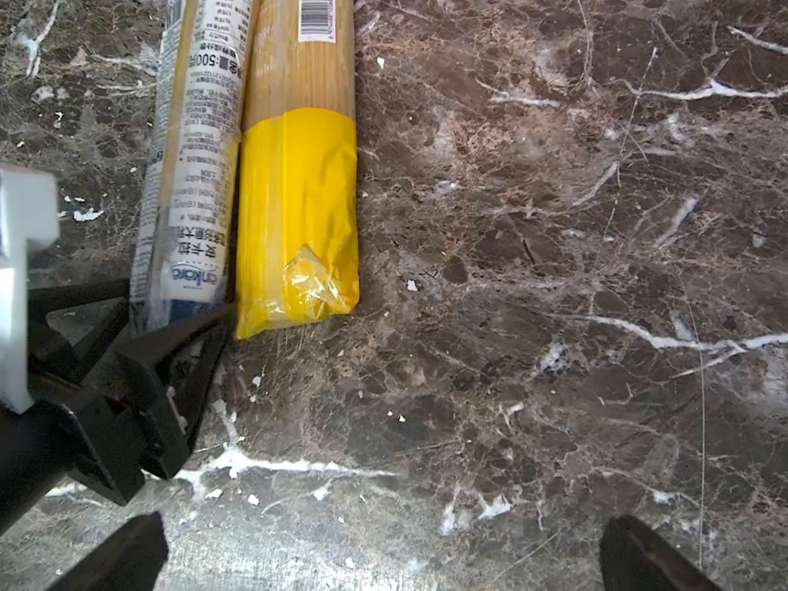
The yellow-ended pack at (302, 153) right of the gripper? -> No
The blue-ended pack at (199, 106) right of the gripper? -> No
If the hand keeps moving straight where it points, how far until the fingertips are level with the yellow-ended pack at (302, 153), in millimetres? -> The yellow-ended pack at (302, 153): 217 mm.
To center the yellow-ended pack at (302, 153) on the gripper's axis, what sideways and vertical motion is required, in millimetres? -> Move the gripper 45 mm left and 33 mm up.
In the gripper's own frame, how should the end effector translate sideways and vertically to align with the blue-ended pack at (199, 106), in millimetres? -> The sideways and vertical offset from the gripper's axis to the blue-ended pack at (199, 106) is 106 mm left and 58 mm up.
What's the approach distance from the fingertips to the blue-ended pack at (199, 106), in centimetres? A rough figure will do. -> The blue-ended pack at (199, 106): 22 cm.
